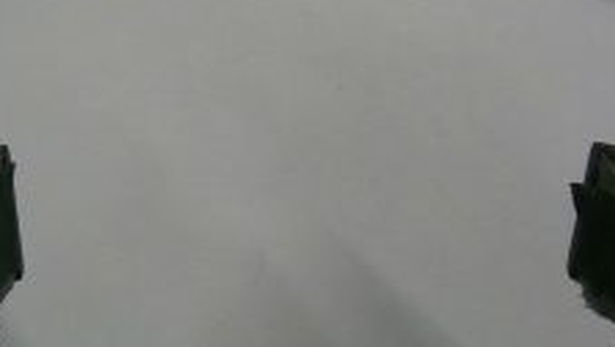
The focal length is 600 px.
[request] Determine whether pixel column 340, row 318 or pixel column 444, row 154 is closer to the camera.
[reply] pixel column 340, row 318
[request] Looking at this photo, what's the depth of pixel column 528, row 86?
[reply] 17.9 centimetres
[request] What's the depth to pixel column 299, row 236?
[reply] 15.1 centimetres
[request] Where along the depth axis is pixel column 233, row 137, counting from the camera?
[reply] 16.5 centimetres
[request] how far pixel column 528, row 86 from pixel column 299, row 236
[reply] 8.3 centimetres
